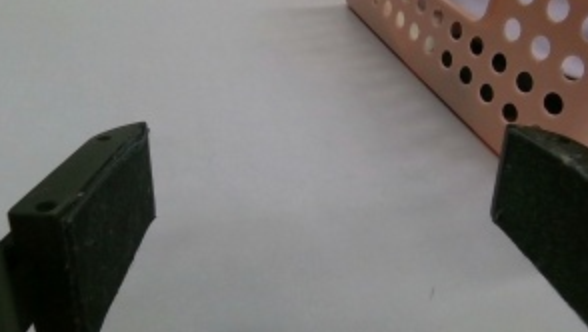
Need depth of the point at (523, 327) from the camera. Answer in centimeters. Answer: 15.4 centimeters
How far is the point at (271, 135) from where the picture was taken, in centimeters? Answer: 21.5 centimeters
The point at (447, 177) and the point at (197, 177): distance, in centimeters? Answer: 11.4 centimeters
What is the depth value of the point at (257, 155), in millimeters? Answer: 204 millimeters
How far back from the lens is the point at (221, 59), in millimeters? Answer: 261 millimeters
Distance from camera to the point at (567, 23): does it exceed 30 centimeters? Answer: No
